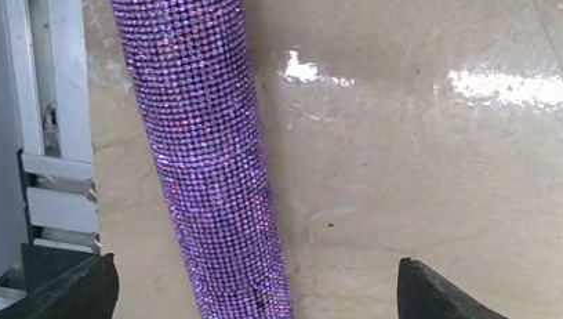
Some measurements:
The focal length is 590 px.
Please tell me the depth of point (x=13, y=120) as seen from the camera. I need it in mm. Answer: Approx. 273 mm.
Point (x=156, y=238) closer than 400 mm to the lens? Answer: Yep.
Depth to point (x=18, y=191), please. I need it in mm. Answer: Approx. 288 mm.
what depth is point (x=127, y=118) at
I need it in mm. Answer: Approx. 241 mm.
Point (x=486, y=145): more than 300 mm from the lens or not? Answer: Nope.
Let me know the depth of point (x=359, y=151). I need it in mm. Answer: Approx. 232 mm.
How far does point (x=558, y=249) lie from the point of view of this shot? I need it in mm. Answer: Approx. 237 mm.
